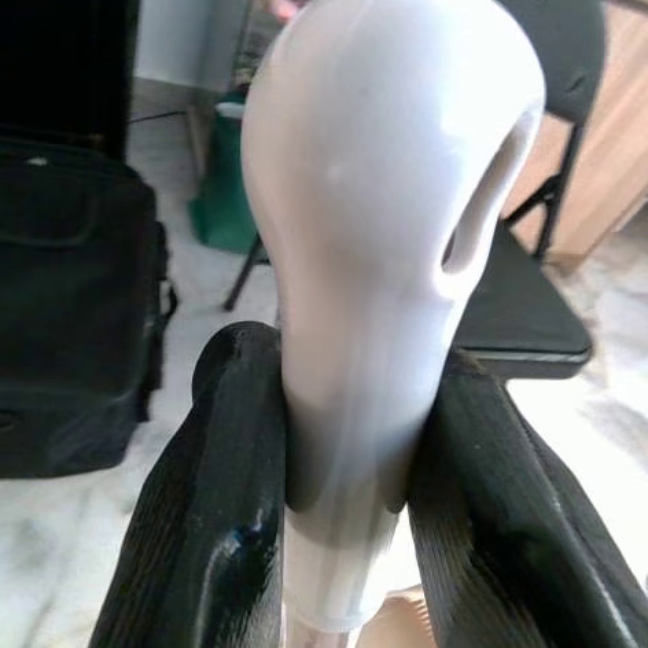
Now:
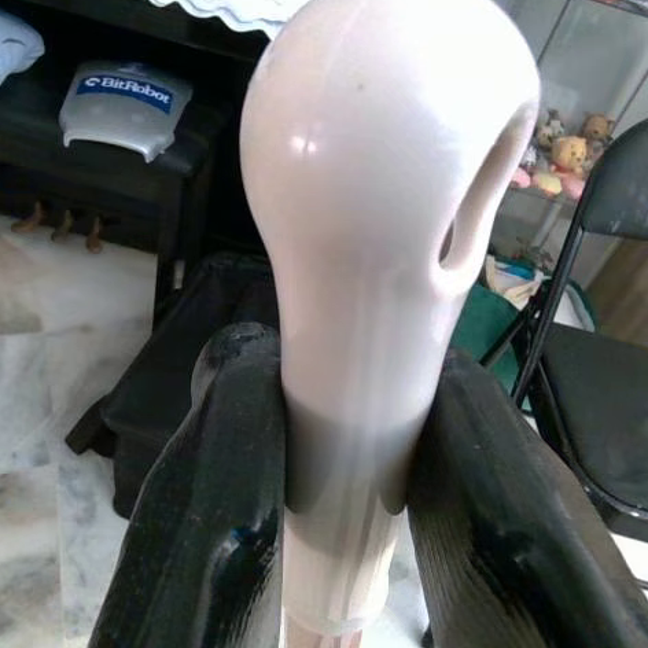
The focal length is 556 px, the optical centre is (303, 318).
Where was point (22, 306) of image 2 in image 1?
out of view
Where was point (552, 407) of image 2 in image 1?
hidden
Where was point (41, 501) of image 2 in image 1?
out of view
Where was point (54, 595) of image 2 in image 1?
out of view
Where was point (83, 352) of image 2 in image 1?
out of view
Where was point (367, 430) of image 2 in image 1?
moved
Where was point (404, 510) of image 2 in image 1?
on the gripper
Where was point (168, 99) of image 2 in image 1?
out of view
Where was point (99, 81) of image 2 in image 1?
out of view
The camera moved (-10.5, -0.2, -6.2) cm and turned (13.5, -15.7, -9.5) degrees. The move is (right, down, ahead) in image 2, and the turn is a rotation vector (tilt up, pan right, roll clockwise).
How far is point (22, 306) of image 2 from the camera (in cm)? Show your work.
In image 1: out of view, so can't triangulate
Depth by eye: about 112.3 cm
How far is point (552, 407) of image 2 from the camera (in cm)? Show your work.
In image 1: hidden, so can't triangulate
Depth by eye: about 73.4 cm
